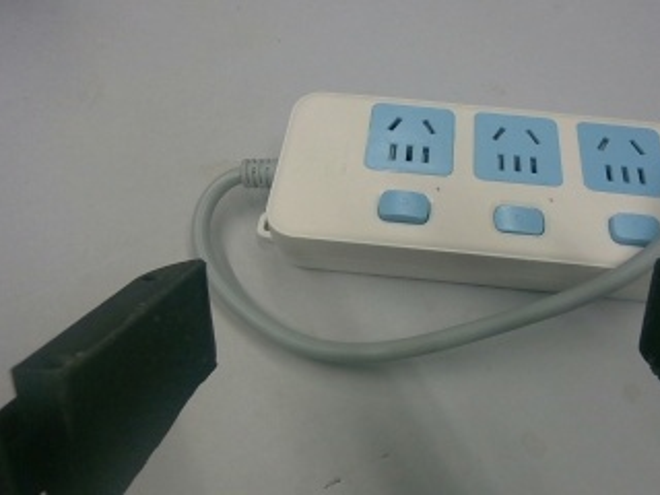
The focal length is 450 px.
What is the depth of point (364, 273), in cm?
17.8
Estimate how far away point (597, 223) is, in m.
0.160
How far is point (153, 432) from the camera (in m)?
0.074
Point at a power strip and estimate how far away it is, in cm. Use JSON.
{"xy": [440, 190], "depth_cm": 16.5}
